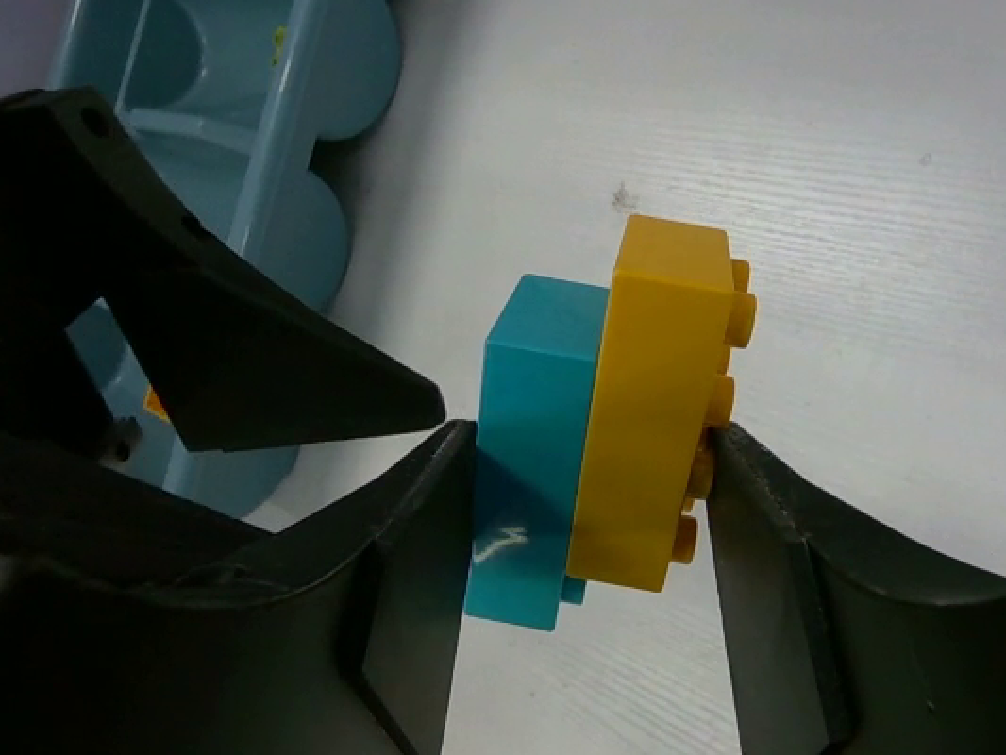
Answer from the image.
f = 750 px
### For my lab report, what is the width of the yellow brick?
~2.4 cm

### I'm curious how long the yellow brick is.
~6.9 cm

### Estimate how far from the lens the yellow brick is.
~11.8 cm

